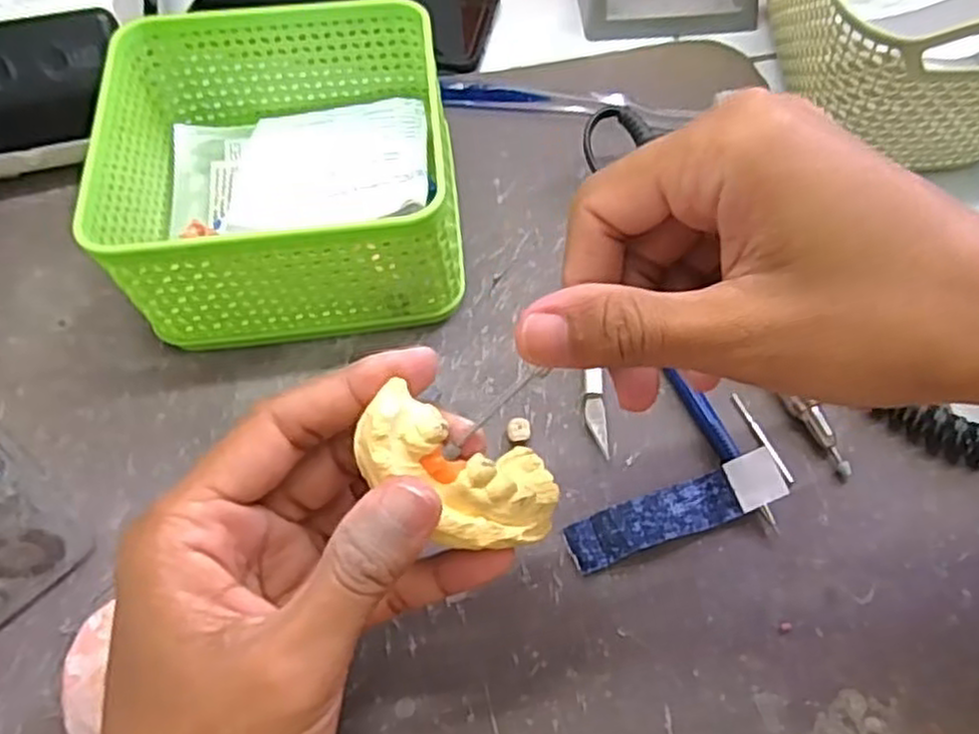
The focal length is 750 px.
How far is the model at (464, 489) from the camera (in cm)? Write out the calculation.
Edge pixels: (354, 432), (547, 536)
True span ≈ 6.1 cm
Span in the image = √((547 - 354)² + (536 - 432)²) = 219 px
Distance from the camera = focal length · true span / span in the image = 750 · 6.1 / 219 = 20.9 cm
